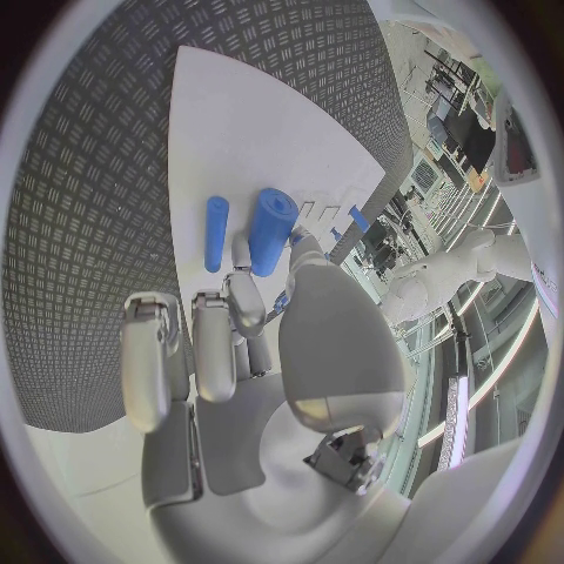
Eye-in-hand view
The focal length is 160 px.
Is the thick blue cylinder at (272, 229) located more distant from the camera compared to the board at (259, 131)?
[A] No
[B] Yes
B
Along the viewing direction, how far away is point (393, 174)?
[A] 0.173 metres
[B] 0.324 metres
B
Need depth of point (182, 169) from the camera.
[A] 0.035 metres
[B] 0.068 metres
B
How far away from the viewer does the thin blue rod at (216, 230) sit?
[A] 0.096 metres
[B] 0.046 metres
A
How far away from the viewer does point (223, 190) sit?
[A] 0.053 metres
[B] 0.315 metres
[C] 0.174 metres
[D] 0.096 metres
D
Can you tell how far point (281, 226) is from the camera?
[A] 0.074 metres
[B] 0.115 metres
B
